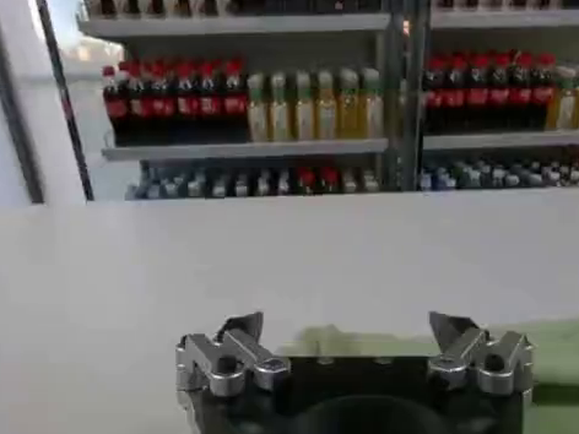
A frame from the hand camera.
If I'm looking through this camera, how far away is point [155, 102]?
Close to 49.8 inches.
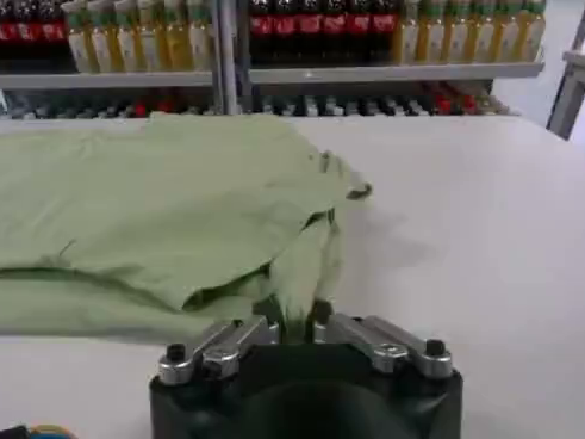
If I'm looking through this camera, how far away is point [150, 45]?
Close to 46.6 inches.
